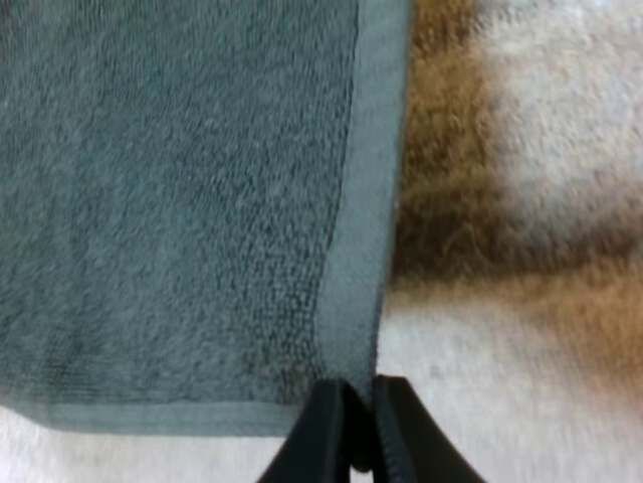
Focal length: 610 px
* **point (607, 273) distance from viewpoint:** 14.6 cm
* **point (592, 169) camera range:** 14.5 cm
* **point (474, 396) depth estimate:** 16.6 cm
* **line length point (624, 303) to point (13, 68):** 17.8 cm
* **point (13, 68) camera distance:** 18.0 cm
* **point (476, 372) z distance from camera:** 16.6 cm
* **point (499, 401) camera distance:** 16.3 cm
